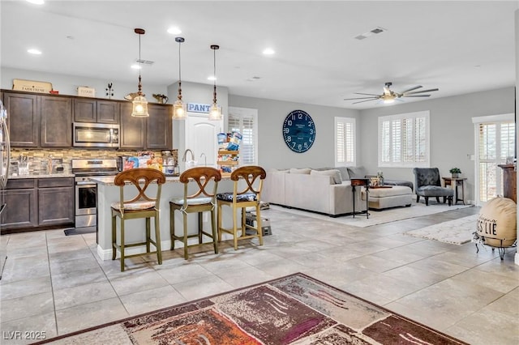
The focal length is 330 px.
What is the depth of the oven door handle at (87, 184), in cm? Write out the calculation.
Edge pixels: (75, 184), (96, 184)
Real span ~ 36.7 cm
Span in pixels = 96 - 75 = 21 px
Distance = focal length * real span / span in pixels = 330 * 36.7 / 21 = 576.7 cm
